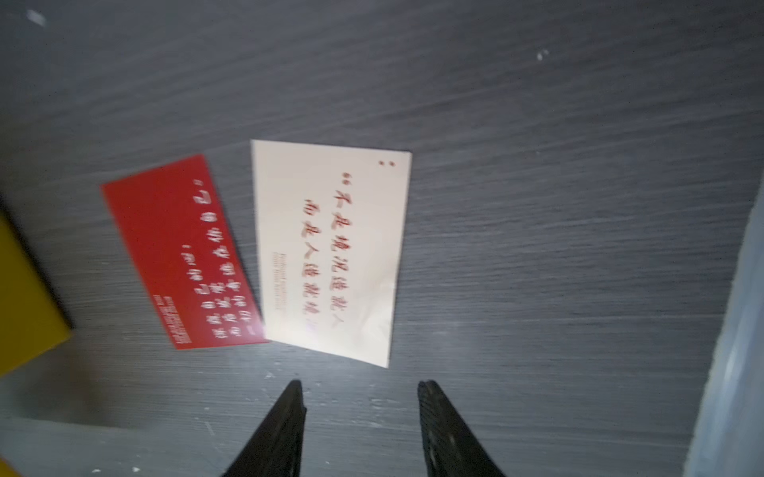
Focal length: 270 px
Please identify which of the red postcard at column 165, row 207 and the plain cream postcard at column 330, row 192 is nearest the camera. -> plain cream postcard
